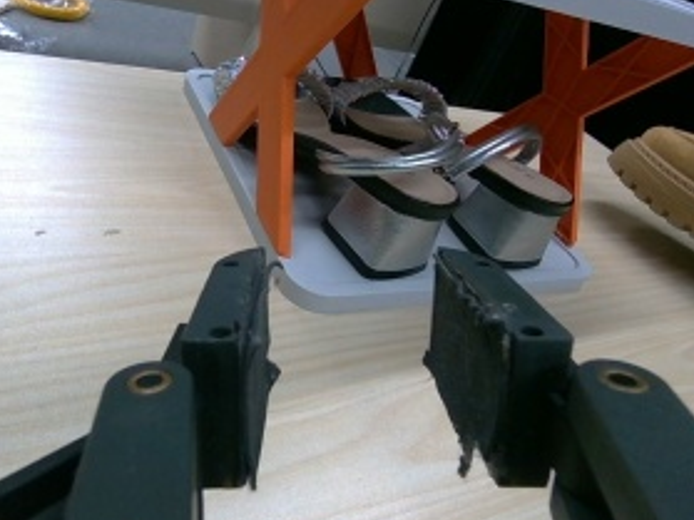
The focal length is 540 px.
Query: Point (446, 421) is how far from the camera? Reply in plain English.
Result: Around 25.1 cm.
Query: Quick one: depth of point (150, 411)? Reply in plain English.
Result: Depth: 6.2 cm.
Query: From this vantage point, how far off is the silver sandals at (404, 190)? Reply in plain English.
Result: It's 27.3 cm away.
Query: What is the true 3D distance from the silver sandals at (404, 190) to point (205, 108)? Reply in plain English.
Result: I get 18.2 cm.
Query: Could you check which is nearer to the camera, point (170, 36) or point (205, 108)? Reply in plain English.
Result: That's point (205, 108).
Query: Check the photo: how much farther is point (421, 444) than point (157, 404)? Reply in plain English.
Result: Point (421, 444) is 17.3 cm farther back.
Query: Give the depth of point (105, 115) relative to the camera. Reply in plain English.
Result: I'd say 34.4 cm.
